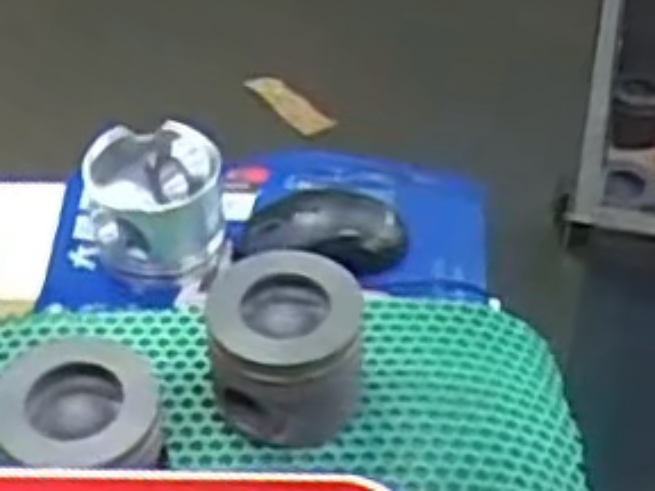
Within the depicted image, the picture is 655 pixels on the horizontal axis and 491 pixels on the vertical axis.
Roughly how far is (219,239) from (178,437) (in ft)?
0.60

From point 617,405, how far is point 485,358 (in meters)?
0.35

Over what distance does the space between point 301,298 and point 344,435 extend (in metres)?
0.09

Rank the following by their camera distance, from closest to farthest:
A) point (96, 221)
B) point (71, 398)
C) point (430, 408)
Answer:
point (71, 398), point (430, 408), point (96, 221)

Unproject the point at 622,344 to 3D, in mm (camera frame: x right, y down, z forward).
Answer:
(249, 84, 1091)

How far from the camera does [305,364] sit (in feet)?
2.33

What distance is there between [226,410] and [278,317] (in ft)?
0.24

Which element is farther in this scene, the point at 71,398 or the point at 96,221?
the point at 96,221

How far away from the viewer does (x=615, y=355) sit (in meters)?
1.10

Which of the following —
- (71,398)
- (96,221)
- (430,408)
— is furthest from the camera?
(96,221)

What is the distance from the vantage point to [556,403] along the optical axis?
2.735 feet

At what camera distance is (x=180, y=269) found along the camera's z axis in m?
0.88

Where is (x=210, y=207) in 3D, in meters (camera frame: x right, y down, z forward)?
(-0.079, -0.025, 0.860)

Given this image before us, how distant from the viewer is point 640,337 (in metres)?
1.09

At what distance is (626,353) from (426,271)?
0.29 m

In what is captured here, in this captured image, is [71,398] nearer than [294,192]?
Yes

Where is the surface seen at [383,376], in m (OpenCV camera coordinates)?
(0.035, 0.082, 0.801)

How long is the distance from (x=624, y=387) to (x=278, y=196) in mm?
383

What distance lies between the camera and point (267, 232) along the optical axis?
88.9 cm

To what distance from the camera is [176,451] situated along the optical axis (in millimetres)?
745

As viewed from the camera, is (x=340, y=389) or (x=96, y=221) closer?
(x=340, y=389)

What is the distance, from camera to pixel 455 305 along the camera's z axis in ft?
2.82

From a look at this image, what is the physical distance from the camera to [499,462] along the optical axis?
0.76m
